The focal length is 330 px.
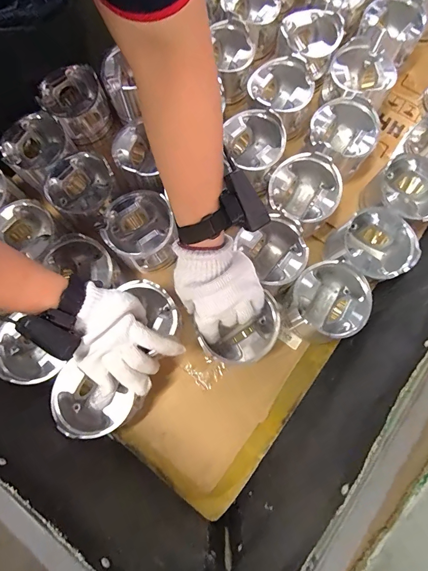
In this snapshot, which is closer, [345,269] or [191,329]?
[345,269]

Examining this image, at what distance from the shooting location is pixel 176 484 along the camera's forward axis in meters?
0.49

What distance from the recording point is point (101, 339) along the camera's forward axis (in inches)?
16.84

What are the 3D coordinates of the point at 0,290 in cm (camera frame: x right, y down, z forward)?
(-21.8, 0.5, 33.4)

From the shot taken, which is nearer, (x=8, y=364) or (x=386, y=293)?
(x=8, y=364)

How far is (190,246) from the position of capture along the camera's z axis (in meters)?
0.38

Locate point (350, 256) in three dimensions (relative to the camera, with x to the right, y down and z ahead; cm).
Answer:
(20.7, -4.5, 49.7)

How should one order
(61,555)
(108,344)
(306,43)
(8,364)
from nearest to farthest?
(61,555) → (108,344) → (8,364) → (306,43)

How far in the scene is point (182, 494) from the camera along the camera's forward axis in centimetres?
48.2

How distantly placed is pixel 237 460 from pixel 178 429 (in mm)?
100

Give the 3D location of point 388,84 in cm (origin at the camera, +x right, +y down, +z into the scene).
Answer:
(29.9, -34.6, 56.2)

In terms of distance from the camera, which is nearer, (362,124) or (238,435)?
(238,435)

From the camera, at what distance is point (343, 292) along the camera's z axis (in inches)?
20.31

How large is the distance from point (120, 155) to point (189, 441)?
1.557 feet

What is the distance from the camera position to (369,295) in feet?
1.57

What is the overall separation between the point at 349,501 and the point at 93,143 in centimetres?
69.3

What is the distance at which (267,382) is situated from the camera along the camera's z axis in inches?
20.63

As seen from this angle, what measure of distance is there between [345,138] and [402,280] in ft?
0.90

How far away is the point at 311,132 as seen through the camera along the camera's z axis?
54.1 cm

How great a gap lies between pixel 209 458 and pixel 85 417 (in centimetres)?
19.3

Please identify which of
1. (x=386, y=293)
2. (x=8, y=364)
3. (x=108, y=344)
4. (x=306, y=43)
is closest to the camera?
(x=108, y=344)

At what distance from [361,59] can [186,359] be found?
24.61 inches

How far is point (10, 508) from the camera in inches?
10.87
